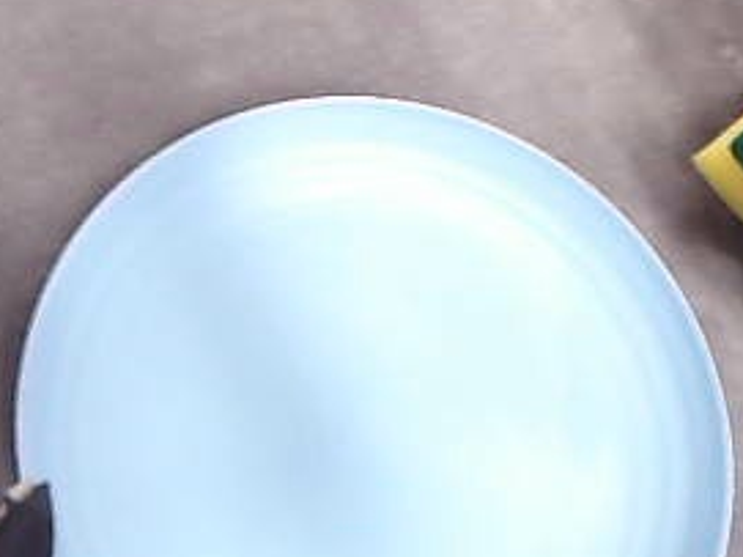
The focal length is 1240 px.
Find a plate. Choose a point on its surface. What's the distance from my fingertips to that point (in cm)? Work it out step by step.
Where the fingertips would meet: at (439, 522), depth: about 13.3 cm
Plate: at (376, 454), depth: about 36.0 cm
Ahead = object depth - fingertip depth = 36.0 - 13.3 = 22.7 cm
Right of the fingertips: about -1.8 cm
Down from the fingertips: about 2.6 cm
Straight-line distance = sqrt(ahead^2 + right^2 + down^2) = sqrt(22.7^2 + (-1.8)^2 + 2.6^2) = 22.9 cm
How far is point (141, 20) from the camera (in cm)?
40.6
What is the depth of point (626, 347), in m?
0.392
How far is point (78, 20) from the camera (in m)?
0.399
